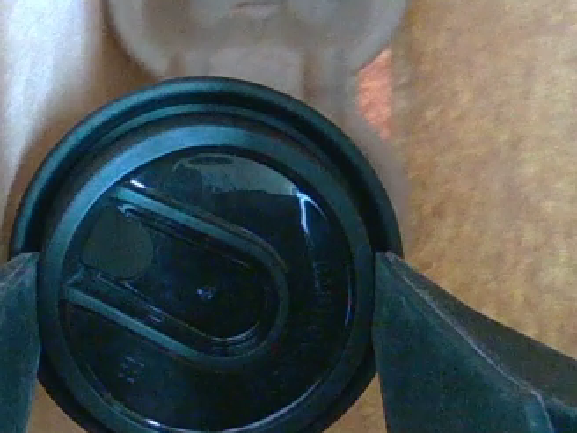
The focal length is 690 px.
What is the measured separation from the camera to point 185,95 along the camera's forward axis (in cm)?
12.1

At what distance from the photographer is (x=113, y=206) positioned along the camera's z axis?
0.112m

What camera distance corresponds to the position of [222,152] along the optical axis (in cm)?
11.7

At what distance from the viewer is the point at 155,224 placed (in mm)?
114

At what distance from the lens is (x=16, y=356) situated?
67 millimetres

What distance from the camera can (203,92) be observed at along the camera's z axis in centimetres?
12.2

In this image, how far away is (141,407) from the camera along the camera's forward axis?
110mm
